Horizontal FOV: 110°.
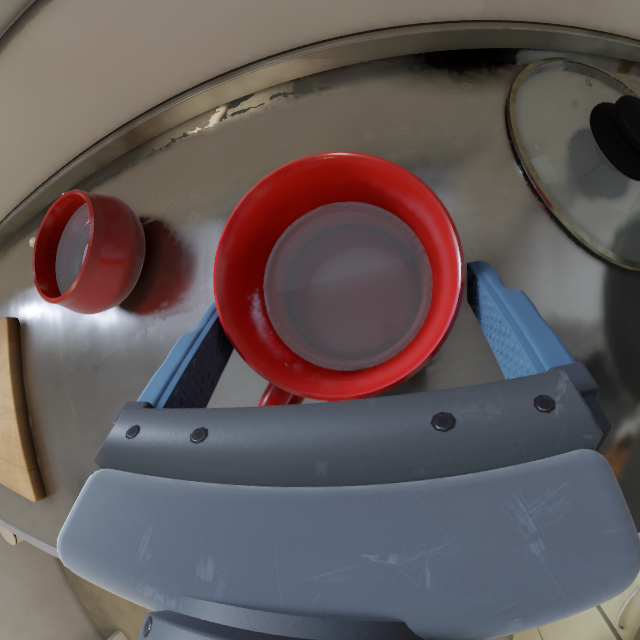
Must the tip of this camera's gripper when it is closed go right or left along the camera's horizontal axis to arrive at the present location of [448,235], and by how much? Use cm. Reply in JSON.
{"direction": "right", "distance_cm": 3.8}

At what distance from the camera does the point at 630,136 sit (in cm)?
13.5

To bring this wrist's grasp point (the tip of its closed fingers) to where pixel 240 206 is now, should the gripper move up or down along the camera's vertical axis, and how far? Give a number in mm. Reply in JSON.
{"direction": "up", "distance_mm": 40}

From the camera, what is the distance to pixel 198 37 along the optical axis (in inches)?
6.95

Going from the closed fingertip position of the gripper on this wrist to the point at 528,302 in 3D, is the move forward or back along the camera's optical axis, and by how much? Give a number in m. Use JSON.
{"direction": "back", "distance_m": 0.052}

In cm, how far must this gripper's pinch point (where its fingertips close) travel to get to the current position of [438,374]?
10.0

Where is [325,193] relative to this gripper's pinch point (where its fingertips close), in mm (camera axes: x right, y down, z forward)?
(-10, -54, 9)

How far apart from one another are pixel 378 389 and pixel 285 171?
0.100m

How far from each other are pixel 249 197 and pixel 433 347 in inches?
3.95

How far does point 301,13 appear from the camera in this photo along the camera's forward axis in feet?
0.572

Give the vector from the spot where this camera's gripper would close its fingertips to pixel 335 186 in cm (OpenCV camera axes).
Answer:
(-0.5, -5.5, 0.2)

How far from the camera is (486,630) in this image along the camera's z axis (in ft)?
0.084

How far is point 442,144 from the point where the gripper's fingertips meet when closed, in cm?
15.7

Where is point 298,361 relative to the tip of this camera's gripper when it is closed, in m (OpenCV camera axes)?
(-0.023, 0.031, 0.011)

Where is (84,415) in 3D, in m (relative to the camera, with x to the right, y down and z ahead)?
(-0.245, 0.099, 0.276)

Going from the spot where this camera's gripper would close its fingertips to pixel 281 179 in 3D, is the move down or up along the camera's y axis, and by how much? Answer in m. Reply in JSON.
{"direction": "up", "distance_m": 0.053}

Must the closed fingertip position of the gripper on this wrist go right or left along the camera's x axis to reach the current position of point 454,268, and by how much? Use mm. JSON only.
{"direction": "right", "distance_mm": 40}

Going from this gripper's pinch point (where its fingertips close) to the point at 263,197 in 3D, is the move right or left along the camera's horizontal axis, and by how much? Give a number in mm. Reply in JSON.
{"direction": "left", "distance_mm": 39}

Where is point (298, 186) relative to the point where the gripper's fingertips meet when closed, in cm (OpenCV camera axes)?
(-2.3, -5.3, -0.4)

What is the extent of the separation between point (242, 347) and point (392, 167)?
0.323 ft
